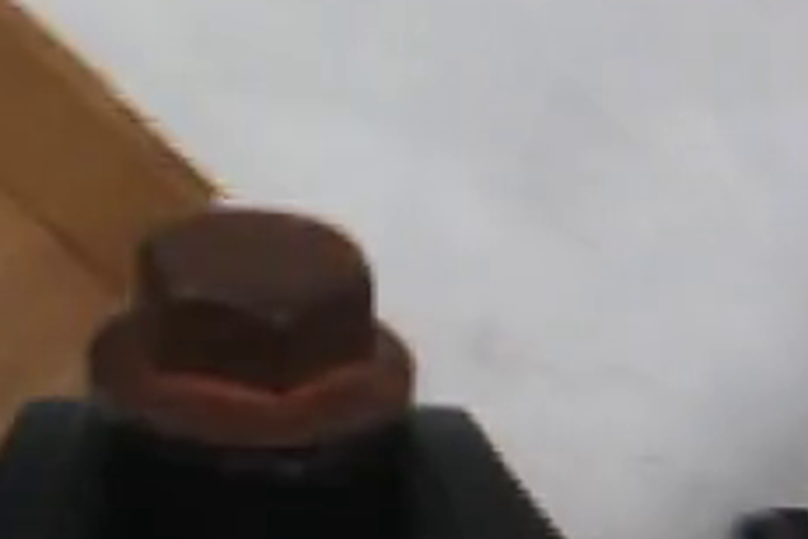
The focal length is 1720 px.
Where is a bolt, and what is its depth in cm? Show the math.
Position in the image: (253, 292)
Edges: (138, 301), (372, 301)
Apparent span = 372 − 138 = 234 px
Physical span ≈ 1.5 cm
Distance = focal length × physical span / apparent span = 1720 × 1.5 / 234 = 11.0 cm
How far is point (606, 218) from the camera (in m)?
0.41
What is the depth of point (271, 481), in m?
0.10
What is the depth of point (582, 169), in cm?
41.9
